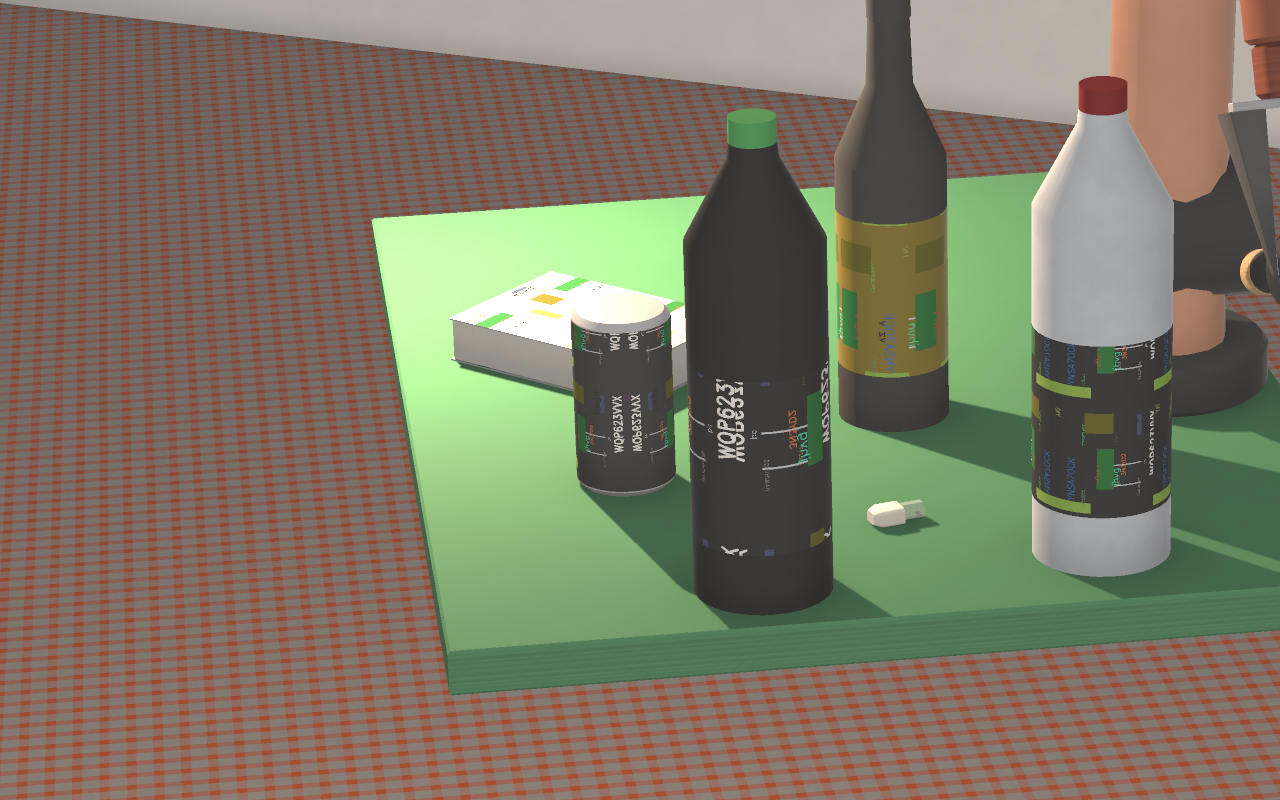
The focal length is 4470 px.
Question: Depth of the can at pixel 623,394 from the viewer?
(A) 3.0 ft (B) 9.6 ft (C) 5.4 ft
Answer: B

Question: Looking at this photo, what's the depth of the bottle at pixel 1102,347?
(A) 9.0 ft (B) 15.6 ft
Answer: A

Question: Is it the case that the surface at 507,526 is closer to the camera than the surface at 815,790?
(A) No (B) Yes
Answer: B

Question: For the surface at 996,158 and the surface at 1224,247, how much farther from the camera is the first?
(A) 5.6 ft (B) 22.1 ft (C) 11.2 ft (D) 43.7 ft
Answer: C

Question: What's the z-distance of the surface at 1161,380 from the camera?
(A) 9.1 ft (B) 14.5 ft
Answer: A

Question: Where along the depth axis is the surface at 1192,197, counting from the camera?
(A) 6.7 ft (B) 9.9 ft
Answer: B

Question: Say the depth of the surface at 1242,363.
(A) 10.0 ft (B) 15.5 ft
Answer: A

